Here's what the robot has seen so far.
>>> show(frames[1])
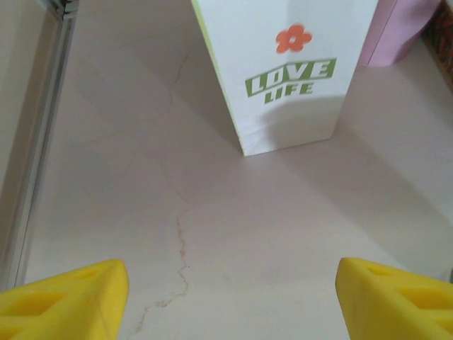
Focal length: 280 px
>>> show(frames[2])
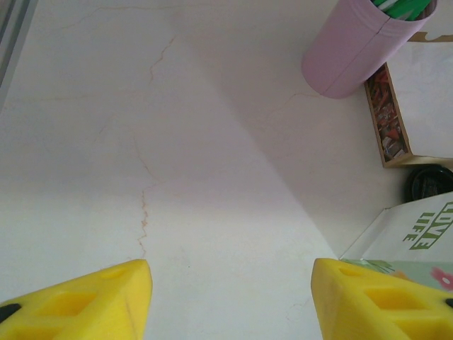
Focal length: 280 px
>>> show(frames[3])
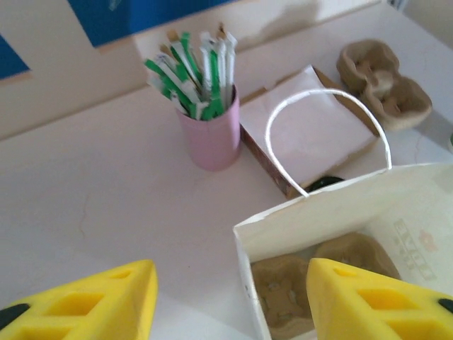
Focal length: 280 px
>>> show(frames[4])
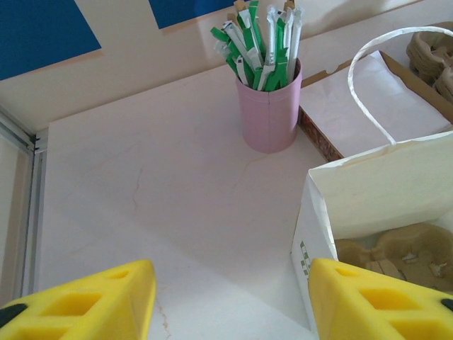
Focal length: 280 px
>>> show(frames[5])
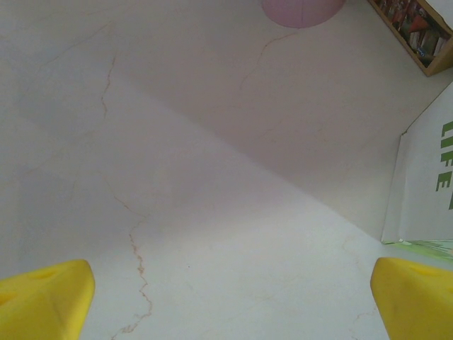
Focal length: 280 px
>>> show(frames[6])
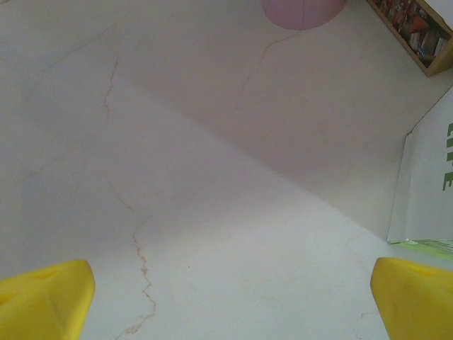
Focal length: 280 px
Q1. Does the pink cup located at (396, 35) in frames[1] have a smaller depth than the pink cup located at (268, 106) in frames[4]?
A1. yes

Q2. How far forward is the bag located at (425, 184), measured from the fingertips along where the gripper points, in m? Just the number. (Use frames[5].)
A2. 0.096

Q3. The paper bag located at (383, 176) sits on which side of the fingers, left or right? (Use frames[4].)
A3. right

